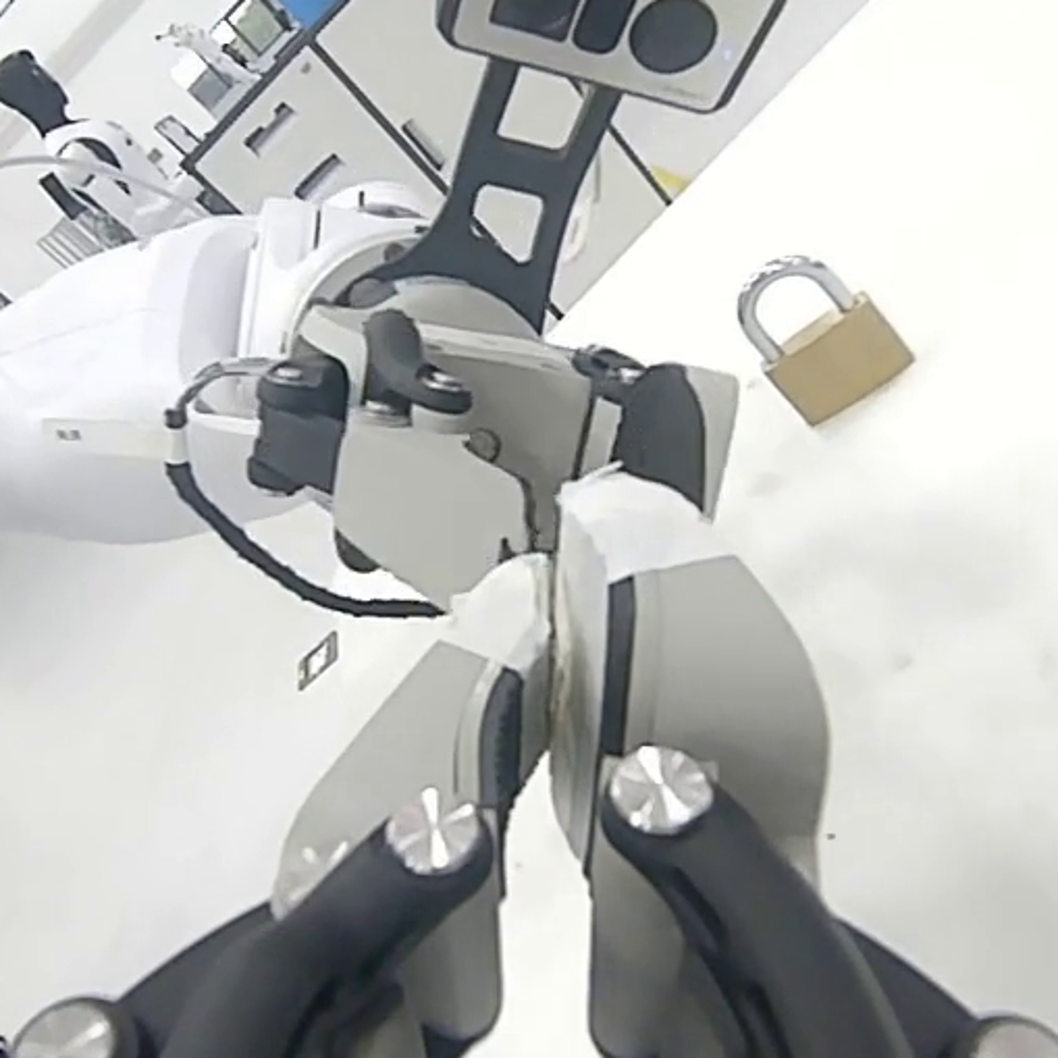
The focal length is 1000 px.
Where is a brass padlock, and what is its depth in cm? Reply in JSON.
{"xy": [851, 352], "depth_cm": 35.9}
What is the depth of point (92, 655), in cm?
414.5
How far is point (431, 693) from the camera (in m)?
0.10
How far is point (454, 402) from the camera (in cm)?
20.5
